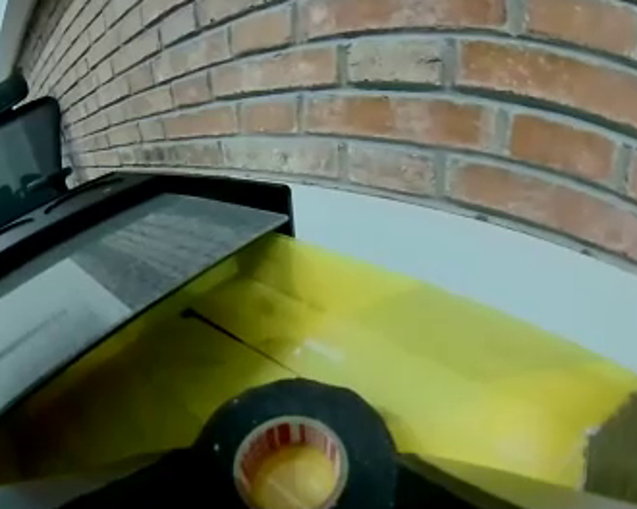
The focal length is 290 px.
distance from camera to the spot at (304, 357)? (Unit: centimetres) Close to 14.1 cm.
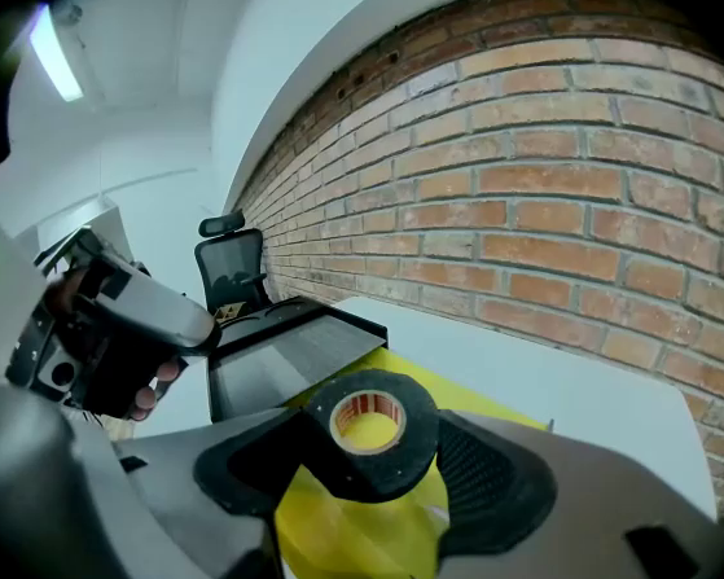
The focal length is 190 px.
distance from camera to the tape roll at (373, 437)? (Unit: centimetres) Close to 15.5 cm.
